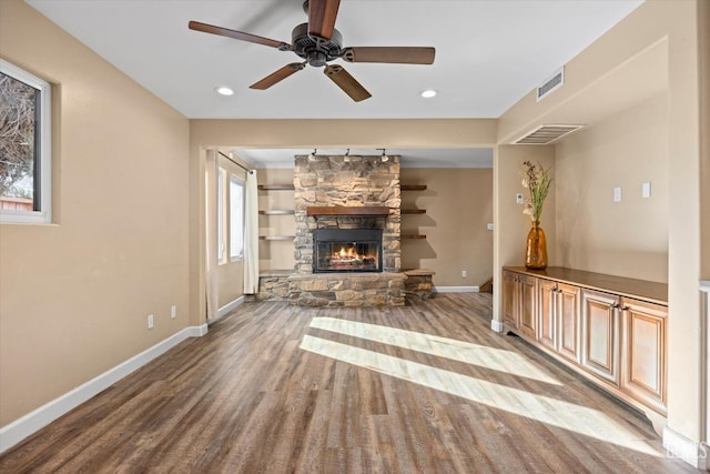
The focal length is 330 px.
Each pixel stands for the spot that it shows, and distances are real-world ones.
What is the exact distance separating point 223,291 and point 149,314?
179cm

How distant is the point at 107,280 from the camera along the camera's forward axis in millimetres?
2553

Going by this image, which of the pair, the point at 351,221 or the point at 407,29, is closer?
the point at 407,29

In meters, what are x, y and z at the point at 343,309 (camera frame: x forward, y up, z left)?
(5.16, -1.11, 0.18)

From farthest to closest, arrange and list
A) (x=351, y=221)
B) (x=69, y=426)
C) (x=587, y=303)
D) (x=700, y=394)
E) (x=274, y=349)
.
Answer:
(x=351, y=221), (x=274, y=349), (x=587, y=303), (x=69, y=426), (x=700, y=394)

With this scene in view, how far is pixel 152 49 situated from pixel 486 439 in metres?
3.35

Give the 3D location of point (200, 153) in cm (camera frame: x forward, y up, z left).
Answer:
(388, 97, 180)

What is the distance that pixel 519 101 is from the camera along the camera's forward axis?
132 inches

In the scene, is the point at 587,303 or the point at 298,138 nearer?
the point at 587,303

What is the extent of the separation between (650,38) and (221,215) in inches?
192

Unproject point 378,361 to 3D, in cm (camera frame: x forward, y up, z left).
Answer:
(300, -112, -21)

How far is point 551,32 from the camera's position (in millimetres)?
2225

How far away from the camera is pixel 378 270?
5836mm

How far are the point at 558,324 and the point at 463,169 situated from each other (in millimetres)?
4262

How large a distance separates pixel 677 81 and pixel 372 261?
15.1 ft

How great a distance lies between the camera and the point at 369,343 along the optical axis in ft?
11.5

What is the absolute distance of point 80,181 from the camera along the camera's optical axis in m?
2.31

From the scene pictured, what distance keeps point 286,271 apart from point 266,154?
6.75ft

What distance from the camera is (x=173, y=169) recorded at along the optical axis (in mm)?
3531

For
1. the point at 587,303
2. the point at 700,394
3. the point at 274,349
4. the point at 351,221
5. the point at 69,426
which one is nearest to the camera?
the point at 700,394

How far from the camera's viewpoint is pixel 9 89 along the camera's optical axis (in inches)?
76.4

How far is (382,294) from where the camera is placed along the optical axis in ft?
17.5

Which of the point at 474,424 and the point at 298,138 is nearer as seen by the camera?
the point at 474,424
